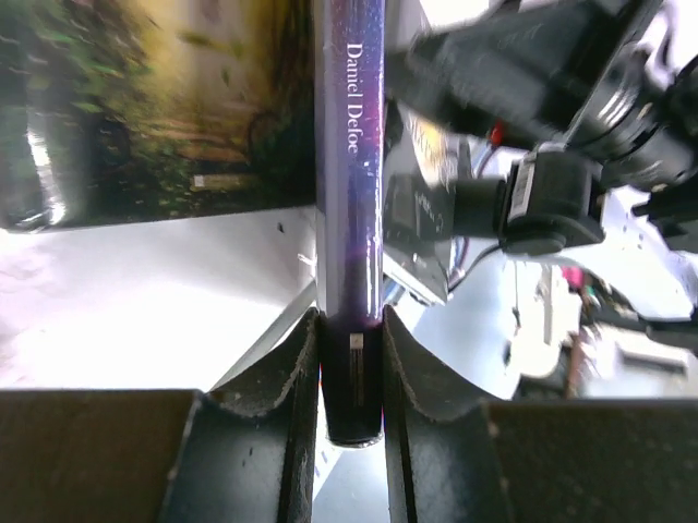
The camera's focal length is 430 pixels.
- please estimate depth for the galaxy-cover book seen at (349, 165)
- 11.9 cm.
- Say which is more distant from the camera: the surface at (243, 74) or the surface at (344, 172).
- The surface at (243, 74).
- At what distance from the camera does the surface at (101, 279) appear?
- 16.1 cm.
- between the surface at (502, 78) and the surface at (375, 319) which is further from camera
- The surface at (502, 78).
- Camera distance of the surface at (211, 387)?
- 21.3 cm.
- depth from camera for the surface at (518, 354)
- 93.0 cm.
